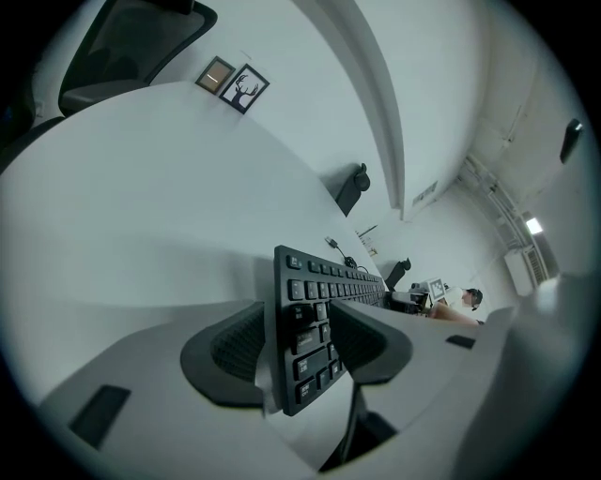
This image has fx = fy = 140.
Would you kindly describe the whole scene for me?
This is a wide, round fisheye view of a pale room with a large white table. A gripper with dark pads is around a black keyboard in the foreground, and two small framed items and a dark chair can be seen toward the top left. A person wearing something dark on their head is in the background on the right.
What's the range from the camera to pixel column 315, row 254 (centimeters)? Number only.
23.6
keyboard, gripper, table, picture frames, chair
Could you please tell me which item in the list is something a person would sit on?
Chair
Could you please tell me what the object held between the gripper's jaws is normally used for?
It is normally used for typing text and commands into a computer.
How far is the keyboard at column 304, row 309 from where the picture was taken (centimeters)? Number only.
9.8
